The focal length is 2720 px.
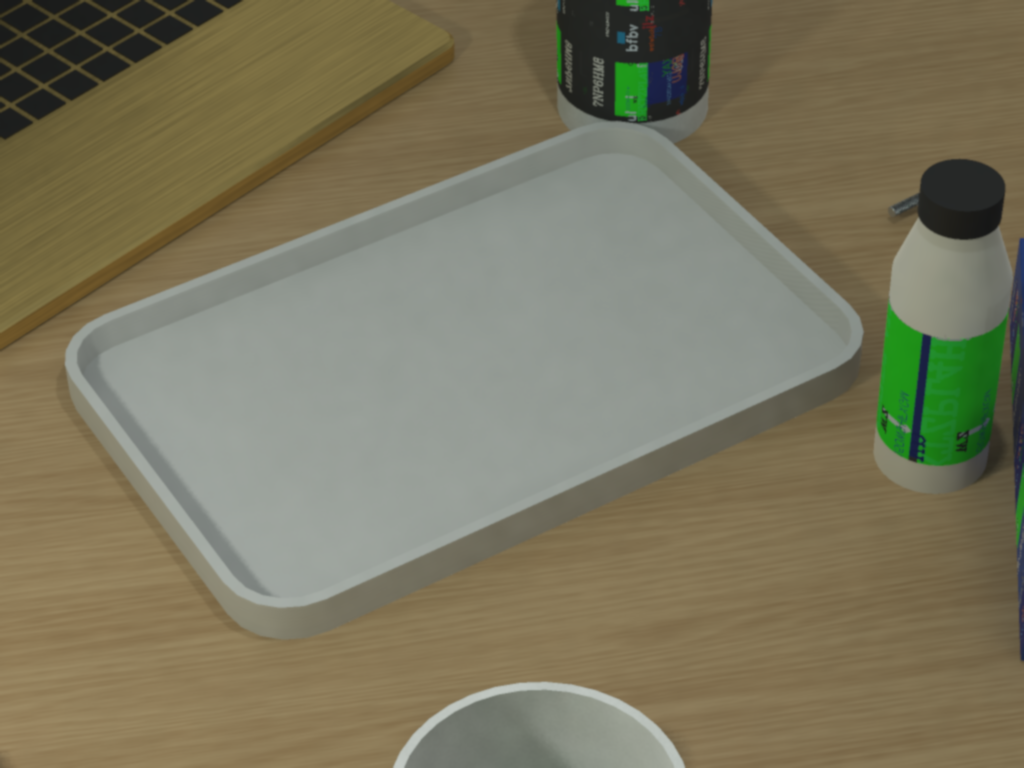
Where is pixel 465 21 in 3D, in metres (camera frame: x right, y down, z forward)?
(-0.022, -0.170, 1.276)

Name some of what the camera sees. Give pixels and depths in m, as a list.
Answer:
- tray [455, 373]: 1.091 m

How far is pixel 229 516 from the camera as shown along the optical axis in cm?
103.4

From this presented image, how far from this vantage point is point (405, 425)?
1.069m

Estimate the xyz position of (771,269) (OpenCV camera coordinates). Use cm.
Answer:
(10.8, -4.8, 113.3)

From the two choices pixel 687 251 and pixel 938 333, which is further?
pixel 687 251

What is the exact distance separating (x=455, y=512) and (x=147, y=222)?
0.212 meters

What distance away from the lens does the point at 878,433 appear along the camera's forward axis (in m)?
1.044

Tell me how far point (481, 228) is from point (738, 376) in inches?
5.53

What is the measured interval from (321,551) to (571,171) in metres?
0.247

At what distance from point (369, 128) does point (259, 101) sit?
0.050 meters

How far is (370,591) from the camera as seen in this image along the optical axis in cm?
99.4

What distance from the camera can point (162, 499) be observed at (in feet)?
3.351

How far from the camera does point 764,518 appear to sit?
1033mm

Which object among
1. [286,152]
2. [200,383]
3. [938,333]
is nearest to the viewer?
[938,333]

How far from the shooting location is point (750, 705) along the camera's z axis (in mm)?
965

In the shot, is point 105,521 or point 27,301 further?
point 27,301

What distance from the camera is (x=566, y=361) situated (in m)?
1.095
